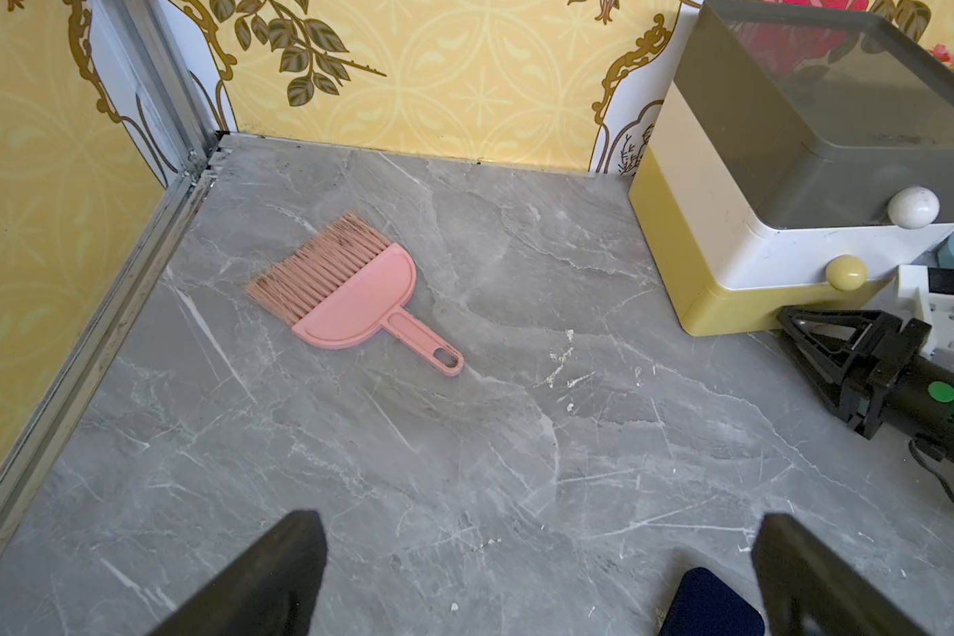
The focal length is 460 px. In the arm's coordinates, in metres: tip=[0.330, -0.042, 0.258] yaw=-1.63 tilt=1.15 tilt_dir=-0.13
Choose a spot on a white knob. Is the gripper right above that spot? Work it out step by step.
White knob: pixel (916, 204)
Where the gripper would land: (469, 630)
Offset right in the image ≈ 0.275 m
Offset up in the image ≈ 0.212 m
Image right, in the arm's axes = (cos(yaw), sin(yaw)) = (cos(-1.63), sin(-1.63)) = (-0.059, -0.998)
Image up, in the arm's axes = (-sin(yaw), cos(yaw)) = (0.998, -0.059)
Move = offset right × image right + offset up × image up = 0.275 × (-0.059, -0.998) + 0.212 × (0.998, -0.059) = (0.195, -0.287) m
Goal = tip + move = (0.330, -0.042) + (0.195, -0.287) = (0.525, -0.329) m
Distance to move = √(0.195² + (-0.287)²) = 0.347 m
Lined up (within 0.02 m)? 0.347 ≥ 0.02, so no
